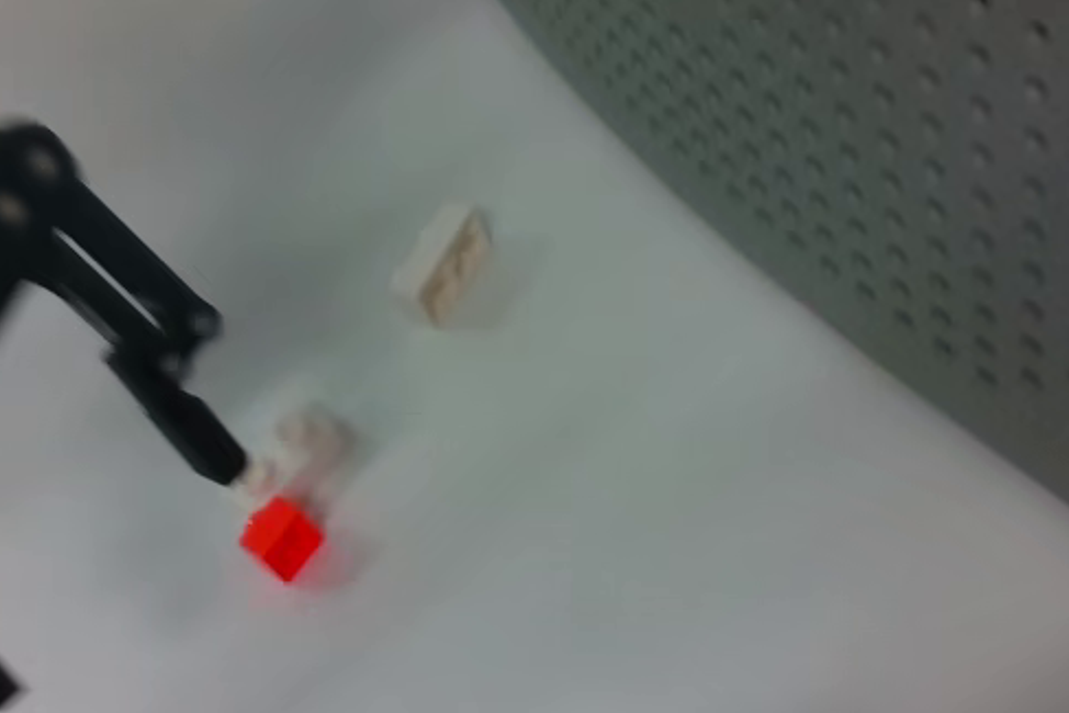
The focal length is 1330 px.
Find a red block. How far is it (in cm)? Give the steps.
Position in the image: (282, 534)
Endpoints: (255, 512), (311, 558)
Span in the image = √((311 - 255)² + (558 - 512)²) = 72 px
Physical span ≈ 1.8 cm
Distance from the camera = focal length · physical span / span in the image = 1330 · 1.8 / 72 = 33.2 cm
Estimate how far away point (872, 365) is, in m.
0.304
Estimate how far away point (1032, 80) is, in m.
0.182
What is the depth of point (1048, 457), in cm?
25.3
